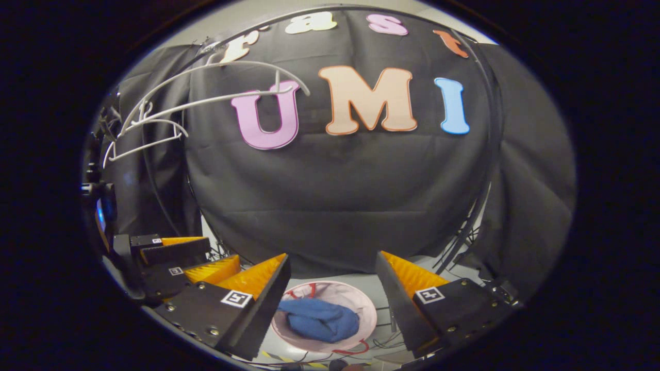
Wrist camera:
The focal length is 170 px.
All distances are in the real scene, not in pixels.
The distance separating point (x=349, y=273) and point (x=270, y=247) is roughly 59.1 centimetres.
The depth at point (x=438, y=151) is 55.4 centimetres.
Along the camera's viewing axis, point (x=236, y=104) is 50.3 centimetres out.
